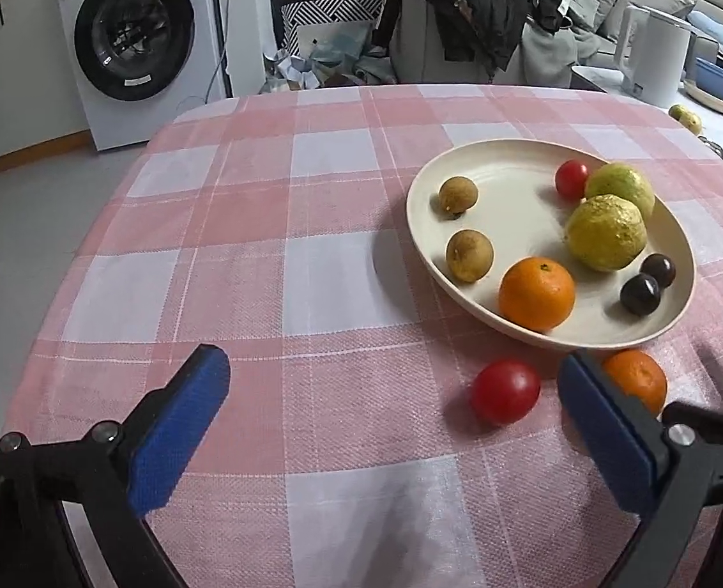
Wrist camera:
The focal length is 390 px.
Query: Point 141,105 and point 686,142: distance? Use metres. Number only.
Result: 1.986
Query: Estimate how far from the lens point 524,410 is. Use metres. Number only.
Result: 0.180
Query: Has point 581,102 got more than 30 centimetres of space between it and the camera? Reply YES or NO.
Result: YES
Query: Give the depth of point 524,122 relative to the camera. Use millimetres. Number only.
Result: 425
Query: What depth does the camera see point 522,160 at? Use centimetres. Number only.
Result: 33.7
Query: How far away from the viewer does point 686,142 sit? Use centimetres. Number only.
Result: 40.6
